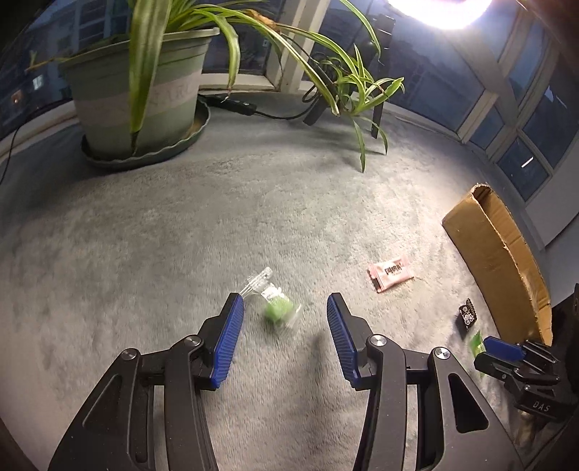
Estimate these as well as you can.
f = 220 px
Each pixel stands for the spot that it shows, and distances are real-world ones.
### Measure the straight-line distance from point (164, 116) to point (425, 186). A rough figure will do. Write numbers in words.
Thirty-four centimetres.

### what is distance of point (245, 372) to the camera
A rough figure will do. Write numbers in words.
Eleven centimetres.

### Please identify which of point (122, 313) and point (398, 149) is nearest the camera.
Point (122, 313).

